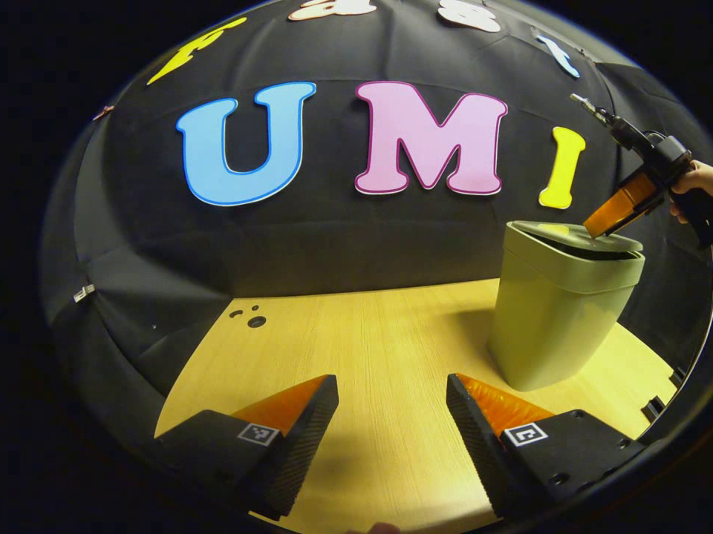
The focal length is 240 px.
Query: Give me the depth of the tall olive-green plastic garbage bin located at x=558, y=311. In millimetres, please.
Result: It's roughly 212 mm from the lens.
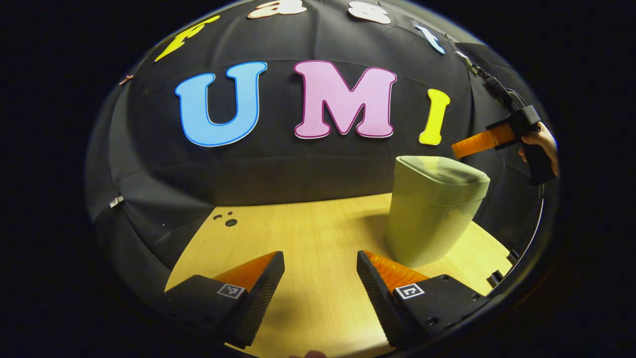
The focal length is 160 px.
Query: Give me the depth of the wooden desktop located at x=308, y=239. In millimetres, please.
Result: It's roughly 463 mm from the lens.
